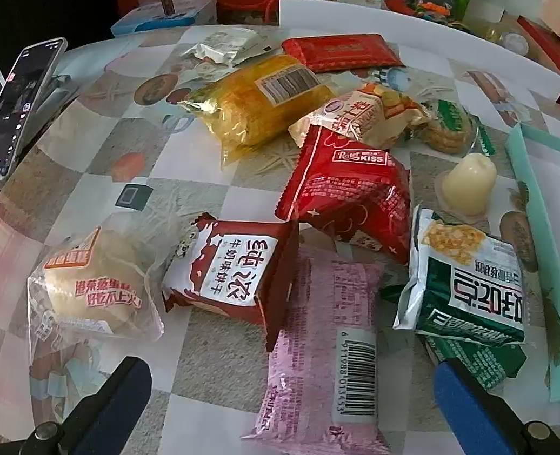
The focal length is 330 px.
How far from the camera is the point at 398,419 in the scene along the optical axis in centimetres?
13.9

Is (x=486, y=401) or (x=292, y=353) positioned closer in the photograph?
(x=486, y=401)

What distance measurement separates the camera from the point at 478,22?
19.74 inches

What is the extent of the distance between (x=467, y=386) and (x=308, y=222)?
10.1 centimetres

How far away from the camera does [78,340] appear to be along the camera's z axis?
160 millimetres

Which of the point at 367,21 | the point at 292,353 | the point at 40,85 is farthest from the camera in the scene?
the point at 367,21

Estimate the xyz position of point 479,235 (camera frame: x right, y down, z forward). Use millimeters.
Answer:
(97, 2, 141)

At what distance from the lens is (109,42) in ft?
1.20

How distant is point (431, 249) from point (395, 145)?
0.13 metres

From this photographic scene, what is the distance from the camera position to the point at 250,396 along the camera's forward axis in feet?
0.48

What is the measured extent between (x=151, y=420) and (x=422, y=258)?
0.15 m

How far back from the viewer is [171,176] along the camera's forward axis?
220 mm

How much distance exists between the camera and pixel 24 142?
236 millimetres

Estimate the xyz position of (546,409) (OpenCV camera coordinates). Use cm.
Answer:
(16.4, 10.6, 13.1)

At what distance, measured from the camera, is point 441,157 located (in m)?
0.24

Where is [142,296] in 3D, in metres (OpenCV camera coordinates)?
(-0.059, 0.028, 0.131)

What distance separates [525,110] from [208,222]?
35.8 centimetres

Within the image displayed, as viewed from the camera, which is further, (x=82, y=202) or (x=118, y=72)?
(x=118, y=72)

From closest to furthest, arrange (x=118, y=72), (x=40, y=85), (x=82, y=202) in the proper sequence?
(x=82, y=202) → (x=40, y=85) → (x=118, y=72)

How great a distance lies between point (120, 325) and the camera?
0.12m

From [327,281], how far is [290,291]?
1.8cm

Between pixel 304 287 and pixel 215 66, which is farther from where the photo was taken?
pixel 215 66

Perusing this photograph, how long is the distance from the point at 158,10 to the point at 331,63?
31.3cm
